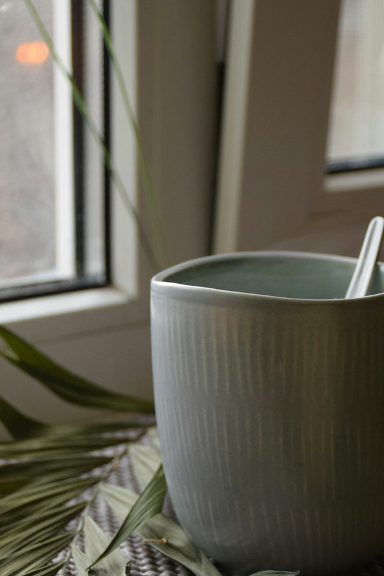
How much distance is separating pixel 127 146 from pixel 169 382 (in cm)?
27

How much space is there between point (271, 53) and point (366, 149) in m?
0.18

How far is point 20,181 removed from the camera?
599 millimetres

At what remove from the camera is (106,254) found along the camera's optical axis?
24.4 inches

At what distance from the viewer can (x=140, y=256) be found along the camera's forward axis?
0.60 meters

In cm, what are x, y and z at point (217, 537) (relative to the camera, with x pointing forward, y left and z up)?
(37, -1, -11)

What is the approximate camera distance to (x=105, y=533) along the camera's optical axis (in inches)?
16.6

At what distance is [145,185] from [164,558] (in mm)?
277

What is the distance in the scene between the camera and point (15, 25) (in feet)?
1.87

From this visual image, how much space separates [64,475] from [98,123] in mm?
253

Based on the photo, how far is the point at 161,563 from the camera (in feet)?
1.33

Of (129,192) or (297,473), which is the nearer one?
(297,473)

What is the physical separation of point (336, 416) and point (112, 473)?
0.20 m

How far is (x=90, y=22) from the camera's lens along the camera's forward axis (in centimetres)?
59

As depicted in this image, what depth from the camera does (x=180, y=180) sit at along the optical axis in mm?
619

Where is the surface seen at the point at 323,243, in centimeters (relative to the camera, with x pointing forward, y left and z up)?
(68, -10, 4)

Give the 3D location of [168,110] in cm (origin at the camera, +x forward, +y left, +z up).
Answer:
(60, 2, 12)

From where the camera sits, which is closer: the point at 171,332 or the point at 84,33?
the point at 171,332

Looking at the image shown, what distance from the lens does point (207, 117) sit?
623 millimetres

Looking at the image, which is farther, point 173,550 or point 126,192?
point 126,192

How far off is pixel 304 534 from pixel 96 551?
104mm
